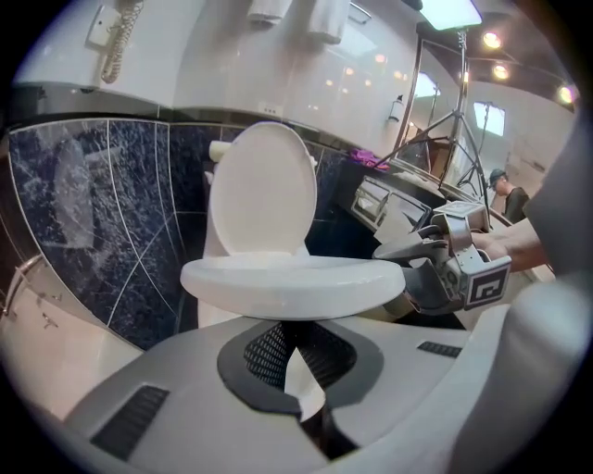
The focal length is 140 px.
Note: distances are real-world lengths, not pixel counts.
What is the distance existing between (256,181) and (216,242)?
0.289m

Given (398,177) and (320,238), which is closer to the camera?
(398,177)

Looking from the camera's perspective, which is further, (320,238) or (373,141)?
(320,238)

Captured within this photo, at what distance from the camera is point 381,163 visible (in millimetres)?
536

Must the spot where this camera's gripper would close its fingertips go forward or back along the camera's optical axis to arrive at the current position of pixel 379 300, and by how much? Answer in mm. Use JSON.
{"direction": "back", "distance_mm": 19}

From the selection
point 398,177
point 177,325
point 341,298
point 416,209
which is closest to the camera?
point 341,298

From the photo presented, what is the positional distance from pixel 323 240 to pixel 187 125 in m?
0.984

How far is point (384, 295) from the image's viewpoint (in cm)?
9.2

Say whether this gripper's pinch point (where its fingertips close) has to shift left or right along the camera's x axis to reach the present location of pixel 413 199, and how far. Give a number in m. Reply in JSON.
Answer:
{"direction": "right", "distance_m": 0.371}

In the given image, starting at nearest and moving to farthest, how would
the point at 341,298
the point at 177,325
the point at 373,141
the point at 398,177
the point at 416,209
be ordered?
the point at 341,298
the point at 416,209
the point at 398,177
the point at 177,325
the point at 373,141

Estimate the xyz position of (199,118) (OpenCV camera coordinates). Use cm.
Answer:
(-37.5, -46.4, 39.3)

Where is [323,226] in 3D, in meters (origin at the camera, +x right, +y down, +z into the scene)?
(0.192, -0.055, 0.897)

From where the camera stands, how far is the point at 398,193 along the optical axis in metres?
0.406

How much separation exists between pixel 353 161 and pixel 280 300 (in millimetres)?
733

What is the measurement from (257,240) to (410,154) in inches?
43.25

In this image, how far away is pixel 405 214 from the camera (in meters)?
0.389

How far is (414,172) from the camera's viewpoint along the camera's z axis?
67.3cm

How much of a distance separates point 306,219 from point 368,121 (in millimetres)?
649

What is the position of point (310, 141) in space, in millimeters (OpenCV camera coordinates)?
(77, -437, 578)

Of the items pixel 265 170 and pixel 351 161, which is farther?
pixel 351 161

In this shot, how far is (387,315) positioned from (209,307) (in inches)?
27.53

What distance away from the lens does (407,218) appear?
1.256 feet

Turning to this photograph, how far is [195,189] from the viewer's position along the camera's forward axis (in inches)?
21.81

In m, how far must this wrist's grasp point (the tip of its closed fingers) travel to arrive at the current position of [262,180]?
0.404

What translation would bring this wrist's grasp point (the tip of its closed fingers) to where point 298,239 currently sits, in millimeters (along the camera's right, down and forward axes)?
(9, -36, 430)

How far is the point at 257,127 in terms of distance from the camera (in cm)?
34.9

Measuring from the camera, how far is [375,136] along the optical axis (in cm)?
62.7
